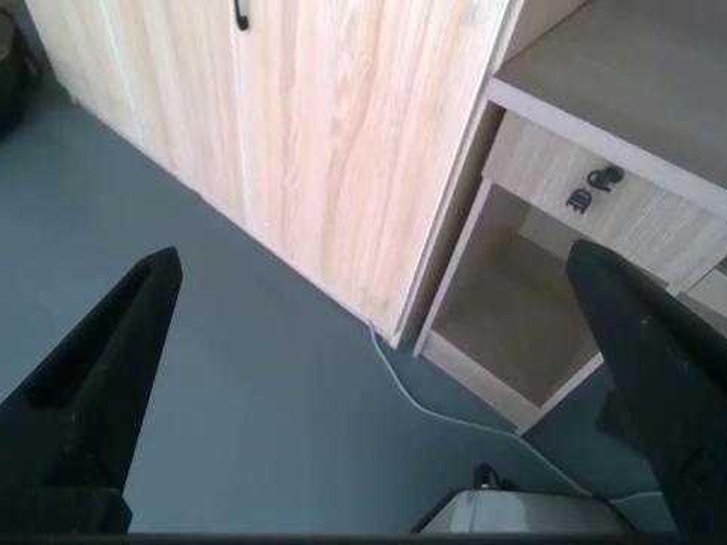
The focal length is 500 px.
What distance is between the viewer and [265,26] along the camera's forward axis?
778 millimetres

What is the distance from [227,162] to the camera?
1096 mm

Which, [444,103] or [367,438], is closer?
[444,103]

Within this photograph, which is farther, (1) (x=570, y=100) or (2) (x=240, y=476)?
(2) (x=240, y=476)

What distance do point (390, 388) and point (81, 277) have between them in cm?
81.8

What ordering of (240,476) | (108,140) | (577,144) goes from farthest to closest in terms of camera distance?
(108,140)
(240,476)
(577,144)

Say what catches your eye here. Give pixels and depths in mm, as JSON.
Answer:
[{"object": "floor", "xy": [265, 379], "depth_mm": 1100}]

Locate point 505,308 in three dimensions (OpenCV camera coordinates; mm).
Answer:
(312, 81, 1132)

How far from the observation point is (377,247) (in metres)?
0.937

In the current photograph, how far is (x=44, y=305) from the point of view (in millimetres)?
1150

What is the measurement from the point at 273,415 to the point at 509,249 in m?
0.684

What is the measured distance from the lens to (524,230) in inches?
49.33

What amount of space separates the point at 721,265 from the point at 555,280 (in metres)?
0.597

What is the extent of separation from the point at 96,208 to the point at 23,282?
286 millimetres

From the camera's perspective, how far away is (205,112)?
1039mm

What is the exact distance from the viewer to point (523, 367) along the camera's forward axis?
41.13 inches

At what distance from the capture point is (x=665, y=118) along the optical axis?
1.963 feet

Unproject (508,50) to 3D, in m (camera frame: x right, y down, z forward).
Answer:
(0.168, -0.259, 0.600)
